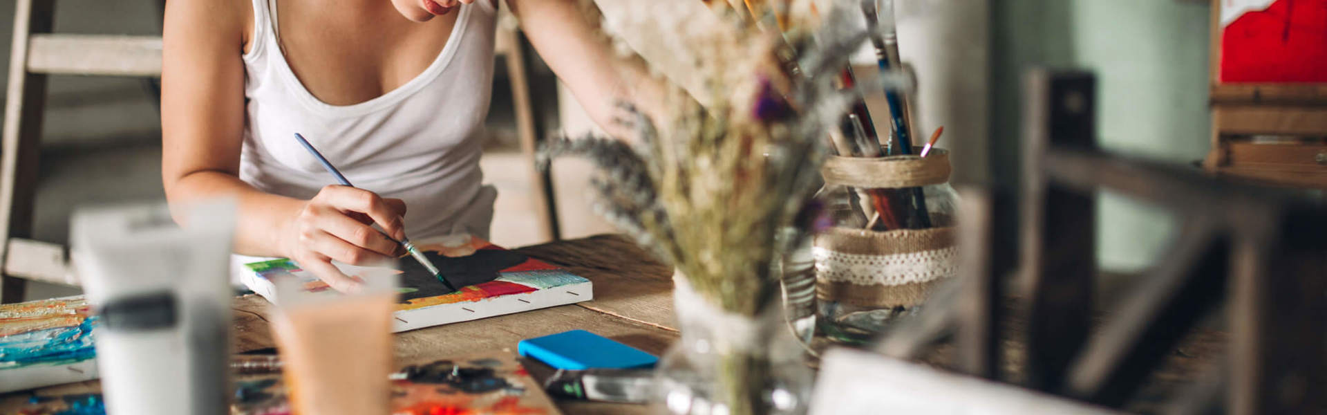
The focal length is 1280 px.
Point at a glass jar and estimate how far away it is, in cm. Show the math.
Position in the image: (881, 241)
Edge pixels: (844, 341), (913, 155)
Span in pixels = sqrt((913 - 844)^2 + (341 - 155)^2) = 198 px
Actual span: about 15.6 cm
Depth = focal length * actual span / span in pixels = 1280 * 15.6 / 198 = 100.8 cm
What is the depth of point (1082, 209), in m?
0.697
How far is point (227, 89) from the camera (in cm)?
147.3
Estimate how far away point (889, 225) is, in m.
1.014
